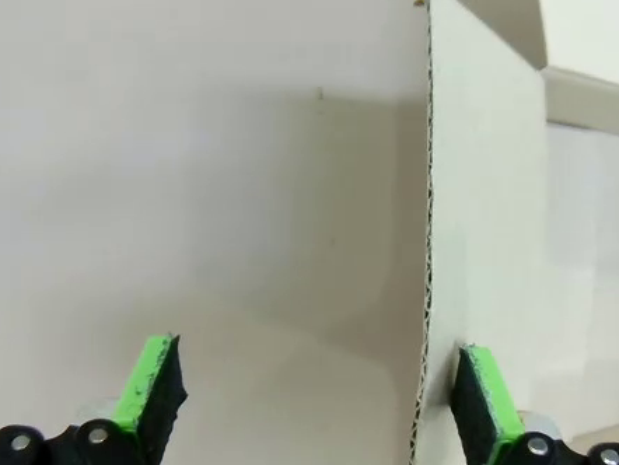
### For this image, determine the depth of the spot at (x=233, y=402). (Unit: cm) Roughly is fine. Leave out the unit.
30

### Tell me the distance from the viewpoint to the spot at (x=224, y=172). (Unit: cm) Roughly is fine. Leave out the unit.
30

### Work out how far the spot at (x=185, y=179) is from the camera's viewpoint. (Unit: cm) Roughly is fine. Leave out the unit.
30

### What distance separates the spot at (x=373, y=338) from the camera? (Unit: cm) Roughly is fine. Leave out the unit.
32

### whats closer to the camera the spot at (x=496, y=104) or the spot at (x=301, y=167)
spot at (x=496, y=104)

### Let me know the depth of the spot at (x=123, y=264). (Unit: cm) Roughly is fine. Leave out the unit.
29

